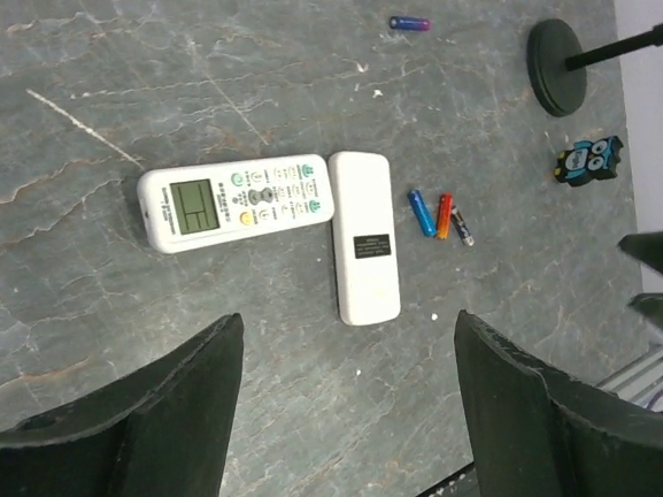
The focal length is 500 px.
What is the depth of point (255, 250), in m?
0.34
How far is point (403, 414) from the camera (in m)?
0.43
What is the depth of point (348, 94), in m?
0.40
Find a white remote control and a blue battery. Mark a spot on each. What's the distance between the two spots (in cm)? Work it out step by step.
White remote control: pixel (221, 203), depth ≈ 30.7 cm
Blue battery: pixel (424, 218), depth ≈ 44.1 cm
Difference in the image plane ≈ 14.5 cm
Depth difference = 44.1 − 30.7 = 13.4 cm
Straight-line distance = √(difference in the image plane² + depth difference²) = √(14.5² + 13.4²) = 19.7 cm
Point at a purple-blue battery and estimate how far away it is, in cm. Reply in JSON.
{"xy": [400, 22], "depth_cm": 43.3}
